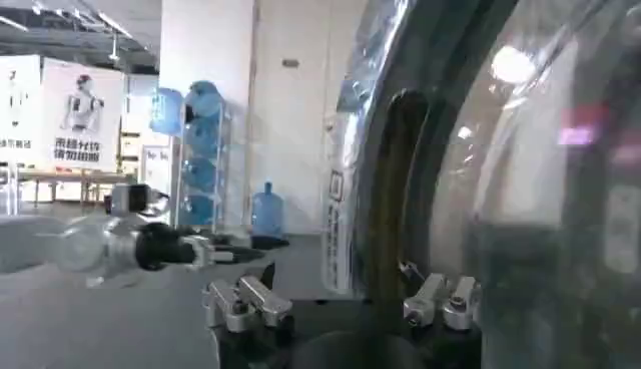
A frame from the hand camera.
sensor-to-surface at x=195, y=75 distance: 3.3m.
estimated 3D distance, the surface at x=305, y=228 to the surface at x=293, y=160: 0.7m.
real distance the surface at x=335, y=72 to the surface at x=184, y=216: 2.1m.
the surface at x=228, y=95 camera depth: 3.4m.
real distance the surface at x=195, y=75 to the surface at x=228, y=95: 0.4m.
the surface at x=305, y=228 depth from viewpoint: 3.4m.
